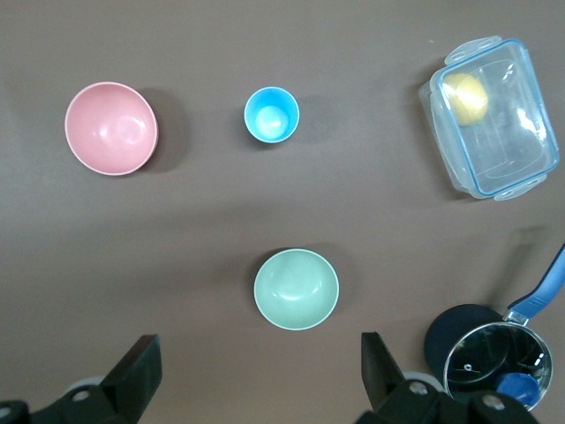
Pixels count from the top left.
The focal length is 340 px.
Q: What advance is still needed to bring the fingertips level with the blue bowl at pixel <271, 114>?
A: 39.9 cm
Q: Along the approach vector, what's the offset from the TCP to the green bowl at pixel <297, 286>?
A: 41.2 cm
Q: lateral offset of the green bowl at pixel <297, 286> from the gripper fingers?
A: right by 3.6 cm
